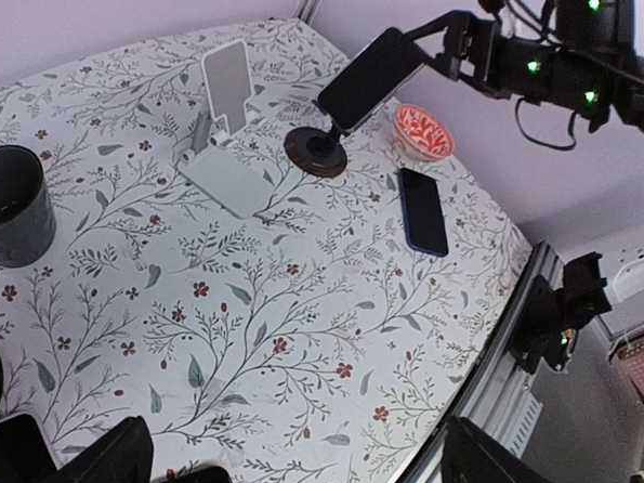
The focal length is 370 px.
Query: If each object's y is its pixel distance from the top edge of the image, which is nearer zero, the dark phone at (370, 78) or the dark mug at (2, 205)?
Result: the dark phone
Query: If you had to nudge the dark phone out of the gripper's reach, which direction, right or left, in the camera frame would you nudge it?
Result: right
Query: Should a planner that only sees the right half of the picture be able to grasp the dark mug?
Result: no
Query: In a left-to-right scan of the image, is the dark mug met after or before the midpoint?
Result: before
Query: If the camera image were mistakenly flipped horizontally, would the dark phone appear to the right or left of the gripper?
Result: left
